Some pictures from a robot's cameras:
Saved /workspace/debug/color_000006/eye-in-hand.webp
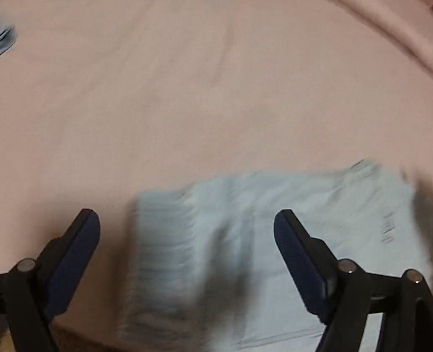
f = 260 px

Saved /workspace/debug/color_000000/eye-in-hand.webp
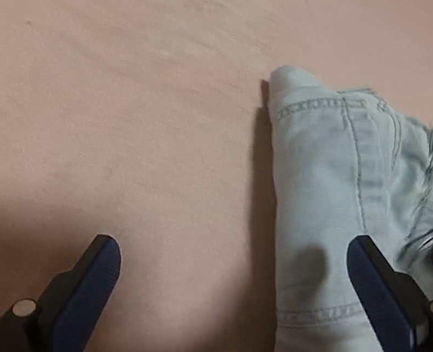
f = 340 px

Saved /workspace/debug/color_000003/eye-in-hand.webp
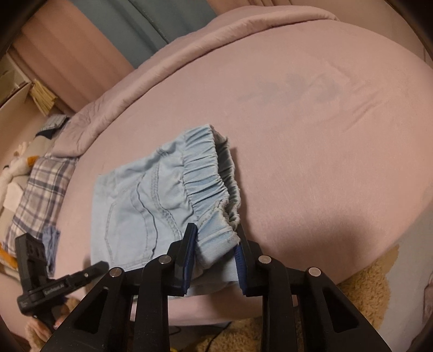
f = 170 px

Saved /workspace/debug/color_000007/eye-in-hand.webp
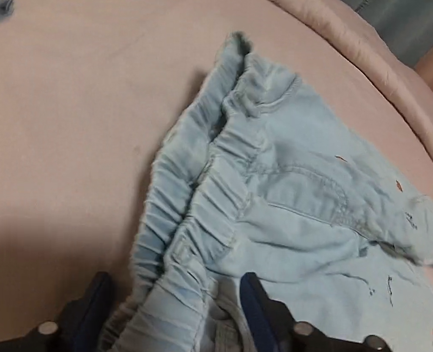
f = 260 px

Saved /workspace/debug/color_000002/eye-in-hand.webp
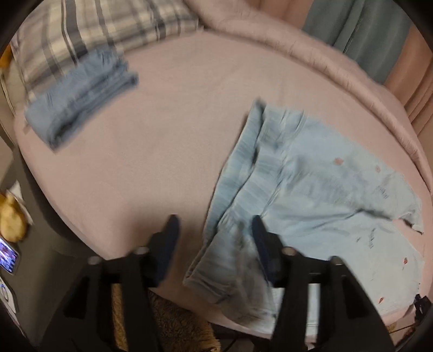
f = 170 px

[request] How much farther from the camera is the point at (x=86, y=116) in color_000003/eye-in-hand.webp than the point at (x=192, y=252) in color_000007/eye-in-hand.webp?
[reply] 72.9 centimetres
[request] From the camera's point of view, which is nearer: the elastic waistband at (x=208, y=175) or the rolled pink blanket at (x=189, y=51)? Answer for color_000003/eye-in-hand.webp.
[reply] the elastic waistband
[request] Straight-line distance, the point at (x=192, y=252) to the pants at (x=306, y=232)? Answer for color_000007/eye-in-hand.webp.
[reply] approximately 7.5 centimetres
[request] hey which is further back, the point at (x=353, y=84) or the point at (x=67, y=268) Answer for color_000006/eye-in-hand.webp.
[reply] the point at (x=353, y=84)
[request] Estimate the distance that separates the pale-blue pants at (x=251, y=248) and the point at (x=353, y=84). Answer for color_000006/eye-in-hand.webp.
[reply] approximately 31.2 centimetres
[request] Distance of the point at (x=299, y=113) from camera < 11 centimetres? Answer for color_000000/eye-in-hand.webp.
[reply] no
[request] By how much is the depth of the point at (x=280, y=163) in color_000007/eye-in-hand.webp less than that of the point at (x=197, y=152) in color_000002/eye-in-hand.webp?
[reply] 4.9 centimetres
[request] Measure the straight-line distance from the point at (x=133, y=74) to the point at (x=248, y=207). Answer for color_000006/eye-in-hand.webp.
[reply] approximately 17.1 centimetres
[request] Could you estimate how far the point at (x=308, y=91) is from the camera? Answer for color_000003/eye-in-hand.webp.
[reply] approximately 16.5 centimetres
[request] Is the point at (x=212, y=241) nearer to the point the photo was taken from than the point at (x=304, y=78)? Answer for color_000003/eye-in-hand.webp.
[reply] yes
